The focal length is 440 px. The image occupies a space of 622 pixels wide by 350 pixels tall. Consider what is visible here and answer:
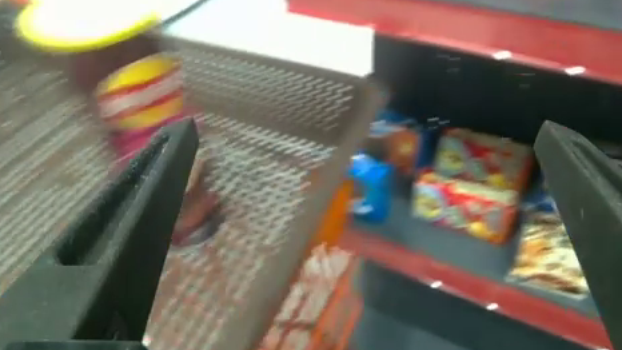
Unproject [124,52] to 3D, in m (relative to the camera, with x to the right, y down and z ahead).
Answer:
(-0.102, -0.067, 0.241)

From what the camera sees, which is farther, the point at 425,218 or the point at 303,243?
the point at 425,218

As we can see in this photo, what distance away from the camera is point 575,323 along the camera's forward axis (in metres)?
0.619

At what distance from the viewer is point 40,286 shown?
3.06 inches

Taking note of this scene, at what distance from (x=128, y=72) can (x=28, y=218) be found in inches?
9.84

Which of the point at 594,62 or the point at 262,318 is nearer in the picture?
the point at 262,318

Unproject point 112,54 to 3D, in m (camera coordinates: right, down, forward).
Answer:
(-0.106, -0.065, 0.237)

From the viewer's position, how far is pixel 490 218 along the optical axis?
663 millimetres

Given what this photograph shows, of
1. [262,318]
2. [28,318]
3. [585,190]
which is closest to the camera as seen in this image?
[28,318]

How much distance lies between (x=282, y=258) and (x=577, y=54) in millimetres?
319

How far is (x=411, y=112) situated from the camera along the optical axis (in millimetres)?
758

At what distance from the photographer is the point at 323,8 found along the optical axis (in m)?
0.462

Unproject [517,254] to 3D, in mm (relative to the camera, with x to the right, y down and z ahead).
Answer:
(322, 124, 678)

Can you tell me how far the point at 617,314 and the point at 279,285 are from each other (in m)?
0.215

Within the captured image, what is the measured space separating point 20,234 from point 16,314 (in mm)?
395

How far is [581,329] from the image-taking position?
24.40 inches

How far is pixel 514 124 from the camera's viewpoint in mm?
702

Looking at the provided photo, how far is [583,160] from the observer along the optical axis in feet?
0.344

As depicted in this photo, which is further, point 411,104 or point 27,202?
point 411,104

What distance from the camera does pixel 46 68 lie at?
1.788ft

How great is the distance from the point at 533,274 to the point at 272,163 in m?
0.435

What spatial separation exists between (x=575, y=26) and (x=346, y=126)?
22.3cm

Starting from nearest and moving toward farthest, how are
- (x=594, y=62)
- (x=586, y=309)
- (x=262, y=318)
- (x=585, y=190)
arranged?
1. (x=585, y=190)
2. (x=262, y=318)
3. (x=594, y=62)
4. (x=586, y=309)
